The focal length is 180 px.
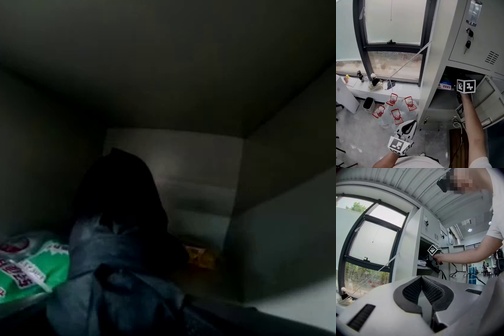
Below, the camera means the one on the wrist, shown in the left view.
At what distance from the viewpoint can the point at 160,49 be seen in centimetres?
14.6

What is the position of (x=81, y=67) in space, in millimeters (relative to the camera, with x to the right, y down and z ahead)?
(-81, -107, 165)

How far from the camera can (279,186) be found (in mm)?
200

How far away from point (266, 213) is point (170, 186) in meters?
0.184

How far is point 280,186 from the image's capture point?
0.197 meters

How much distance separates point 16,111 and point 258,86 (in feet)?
0.842

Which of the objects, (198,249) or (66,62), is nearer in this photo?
(66,62)

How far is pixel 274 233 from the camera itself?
7.20 inches

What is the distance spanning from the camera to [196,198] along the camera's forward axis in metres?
0.351

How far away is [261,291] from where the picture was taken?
16.6 centimetres

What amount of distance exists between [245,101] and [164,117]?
12.8 centimetres

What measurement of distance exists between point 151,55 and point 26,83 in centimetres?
14.7

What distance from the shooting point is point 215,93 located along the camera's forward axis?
0.695ft

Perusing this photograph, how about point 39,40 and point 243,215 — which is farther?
point 243,215

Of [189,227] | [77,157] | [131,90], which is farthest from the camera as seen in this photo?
[189,227]

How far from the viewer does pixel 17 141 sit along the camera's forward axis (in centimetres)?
15.9

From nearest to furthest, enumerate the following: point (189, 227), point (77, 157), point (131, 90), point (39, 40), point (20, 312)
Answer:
point (20, 312)
point (39, 40)
point (131, 90)
point (77, 157)
point (189, 227)

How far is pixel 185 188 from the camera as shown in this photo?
13.94 inches

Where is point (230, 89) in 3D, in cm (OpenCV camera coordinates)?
(6.9, -8.5, 19.8)

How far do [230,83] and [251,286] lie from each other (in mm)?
224

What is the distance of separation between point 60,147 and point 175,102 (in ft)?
0.575

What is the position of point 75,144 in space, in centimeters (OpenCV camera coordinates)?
(-15.0, -4.4, 27.6)
